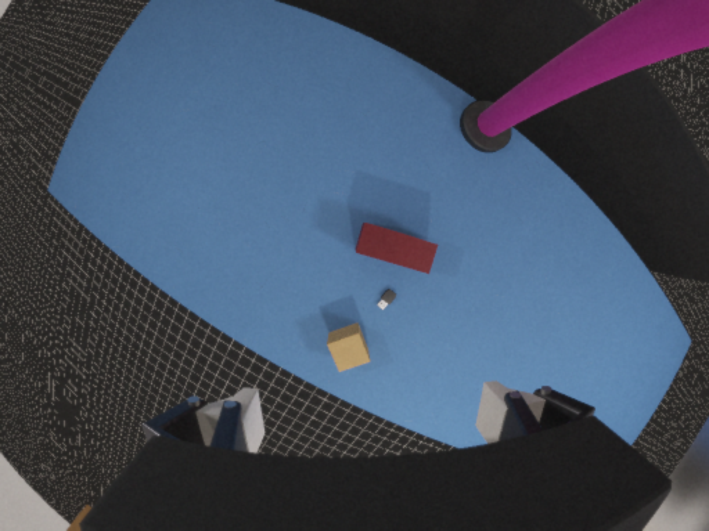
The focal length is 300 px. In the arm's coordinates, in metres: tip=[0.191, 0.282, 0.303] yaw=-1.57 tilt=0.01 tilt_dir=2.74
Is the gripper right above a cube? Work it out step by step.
Cube: at (348, 347)
Spot straight below the gripper: (354, 274)
Gap right in the picture ≈ -0.011 m
Gap up in the picture ≈ -0.100 m
Picture right, in the arm's axes = (cos(yaw), sin(yaw)) = (cos(-1.57), sin(-1.57)) = (0.001, -1.000)
Picture up, in the arm's axes = (-sin(yaw), cos(yaw)) = (1.000, 0.001)
Move = gap right * picture right + gap up * picture up = -0.011 * (0.001, -1.000) + (-0.100) * (1.000, 0.001) = (-0.100, 0.011) m
Goal = tip + move = (0.191, 0.282) + (-0.100, 0.011) = (0.091, 0.293) m
Distance to move = sqrt((-0.100)^2 + 0.011^2) = 0.101 m
Lined up (within 0.02 m)? 0.101 >= 0.02, so no
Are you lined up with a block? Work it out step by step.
Block: at (396, 248)
Spot straight below the gripper: (354, 274)
Gap right in the picture ≈ 0.054 m
Gap up in the picture ≈ 0.045 m
Picture right, in the arm's axes = (cos(yaw), sin(yaw)) = (cos(-1.57), sin(-1.57)) = (0.001, -1.000)
Picture up, in the arm's axes = (-sin(yaw), cos(yaw)) = (1.000, 0.001)
Move = gap right * picture right + gap up * picture up = 0.054 * (0.001, -1.000) + 0.045 * (1.000, 0.001) = (0.045, -0.054) m
Goal = tip + move = (0.191, 0.282) + (0.045, -0.054) = (0.236, 0.228) m
Distance to move = sqrt(0.045^2 + (-0.054)^2) = 0.070 m
Lined up (within 0.02 m)? 0.070 >= 0.02, so no
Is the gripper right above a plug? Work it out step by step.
Plug: at (387, 299)
Spot straight below the gripper: (354, 274)
Gap right in the picture ≈ 0.049 m
Gap up in the picture ≈ -0.038 m
Picture right, in the arm's axes = (cos(yaw), sin(yaw)) = (cos(-1.57), sin(-1.57)) = (0.001, -1.000)
Picture up, in the arm's axes = (-sin(yaw), cos(yaw)) = (1.000, 0.001)
Move = gap right * picture right + gap up * picture up = 0.049 * (0.001, -1.000) + (-0.038) * (1.000, 0.001) = (-0.038, -0.049) m
Goal = tip + move = (0.191, 0.282) + (-0.038, -0.049) = (0.153, 0.233) m
Distance to move = sqrt((-0.038)^2 + (-0.049)^2) = 0.062 m
Lined up (within 0.02 m)? 0.062 >= 0.02, so no
